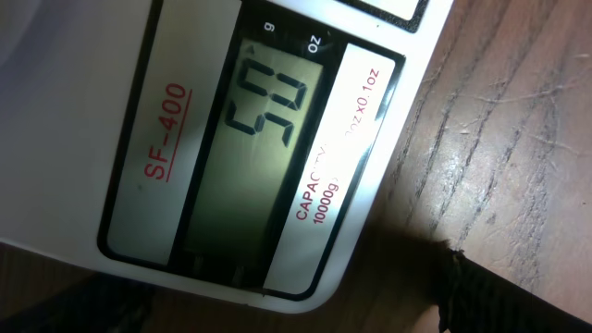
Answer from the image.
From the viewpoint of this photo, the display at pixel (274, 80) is 7.0cm away.
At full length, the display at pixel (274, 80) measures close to 5.3cm.
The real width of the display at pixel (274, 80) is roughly 1.9cm.
